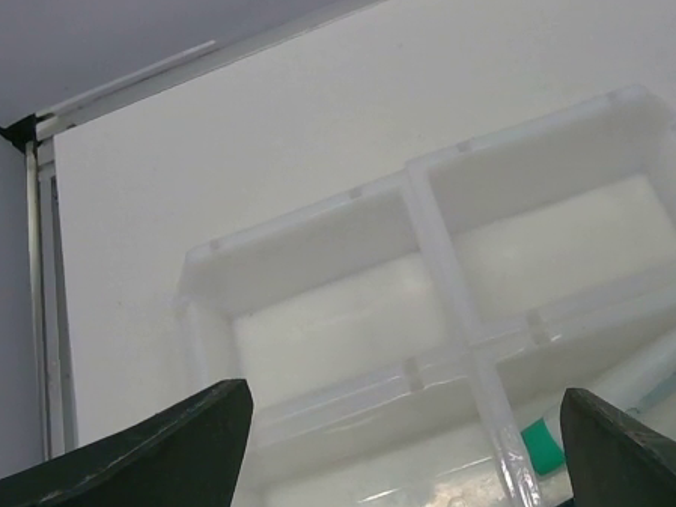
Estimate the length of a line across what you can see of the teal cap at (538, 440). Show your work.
True span ≈ 2.8 cm
Endpoints: (531, 424), (553, 470)
Apparent span = √((553 - 531)² + (470 - 424)²) = 51 px
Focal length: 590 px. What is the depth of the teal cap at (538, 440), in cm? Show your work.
Depth = focal length × true span / apparent span = 590 × 2.8 / 51 = 32.4 cm
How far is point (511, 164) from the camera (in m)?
0.352
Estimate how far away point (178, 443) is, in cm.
10.9
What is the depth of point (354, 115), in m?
0.462
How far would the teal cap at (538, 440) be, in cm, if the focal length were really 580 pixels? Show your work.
Depth = focal length × true span / apparent span = 580 × 2.8 / 51 = 31.8 cm
